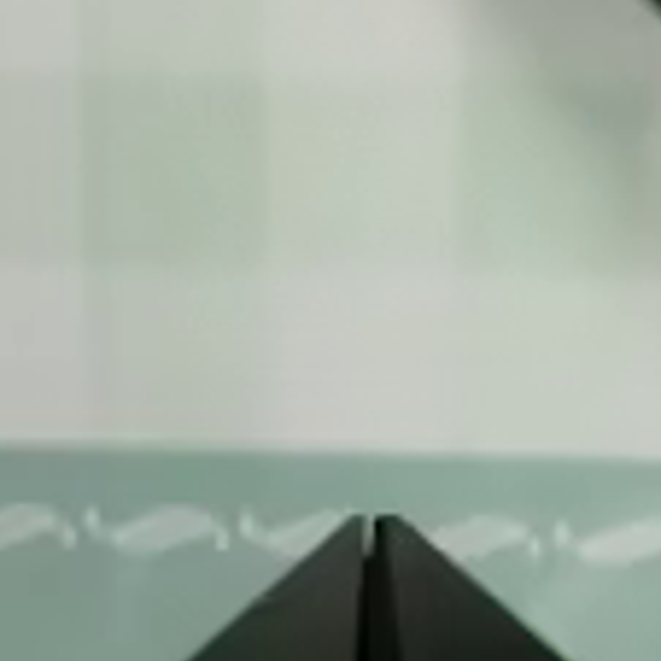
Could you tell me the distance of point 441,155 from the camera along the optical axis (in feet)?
0.969

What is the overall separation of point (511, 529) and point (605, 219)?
7.8 centimetres

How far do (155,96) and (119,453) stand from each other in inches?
3.36

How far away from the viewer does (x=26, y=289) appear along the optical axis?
30.8 cm

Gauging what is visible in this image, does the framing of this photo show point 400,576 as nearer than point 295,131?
Yes

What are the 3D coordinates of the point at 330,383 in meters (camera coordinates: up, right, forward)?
(-0.012, 0.000, 0.313)

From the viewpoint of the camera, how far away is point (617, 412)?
31.2cm

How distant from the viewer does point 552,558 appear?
0.323 m

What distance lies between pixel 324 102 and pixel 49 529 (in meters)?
0.123

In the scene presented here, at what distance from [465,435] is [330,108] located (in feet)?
0.272

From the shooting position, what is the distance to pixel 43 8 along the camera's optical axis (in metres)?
0.289

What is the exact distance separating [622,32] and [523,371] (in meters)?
0.080

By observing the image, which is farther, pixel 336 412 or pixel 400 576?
pixel 336 412

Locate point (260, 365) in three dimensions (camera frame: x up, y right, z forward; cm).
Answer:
(-0.8, -1.6, 31.2)

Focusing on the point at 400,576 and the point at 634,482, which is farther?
the point at 634,482

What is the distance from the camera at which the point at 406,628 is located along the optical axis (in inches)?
6.15

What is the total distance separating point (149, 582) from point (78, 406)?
0.048 meters

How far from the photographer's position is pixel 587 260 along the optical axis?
301mm

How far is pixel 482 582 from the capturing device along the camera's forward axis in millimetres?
325

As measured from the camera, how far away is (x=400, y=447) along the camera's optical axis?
0.316 metres

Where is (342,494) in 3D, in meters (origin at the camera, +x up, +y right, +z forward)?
(-0.039, 0.003, 0.320)
